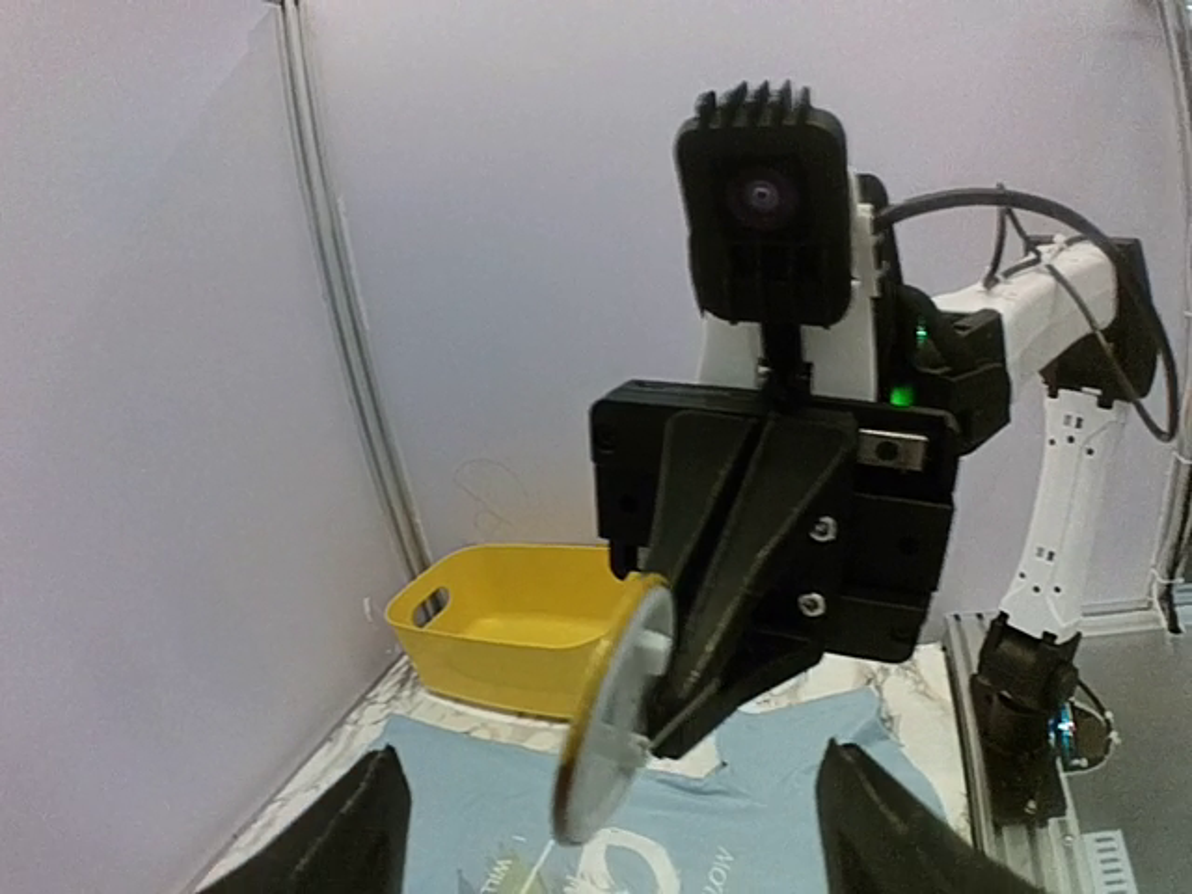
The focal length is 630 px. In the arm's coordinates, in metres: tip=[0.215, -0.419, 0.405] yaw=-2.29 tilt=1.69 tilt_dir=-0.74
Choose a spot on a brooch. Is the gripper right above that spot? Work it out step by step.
Brooch: pixel (613, 716)
Going straight down, the gripper lands at: (613, 786)
Offset right in the image ≈ 0.003 m
Offset up in the image ≈ -0.003 m
Image right, in the arm's axes = (cos(yaw), sin(yaw)) = (cos(-2.29), sin(-2.29)) = (-0.659, -0.752)
Image up, in the arm's axes = (-sin(yaw), cos(yaw)) = (0.752, -0.659)
Move = offset right × image right + offset up × image up = 0.003 × (-0.659, -0.752) + (-0.003) × (0.752, -0.659) = (-0.004, 0.000) m
Target = tip + move = (0.215, -0.419) + (-0.004, 0.000) = (0.211, -0.419) m
Length of the move = √((-0.004)² + 0.000²) = 0.004 m
Lined up (within 0.02 m)? 0.004 < 0.02, so yes
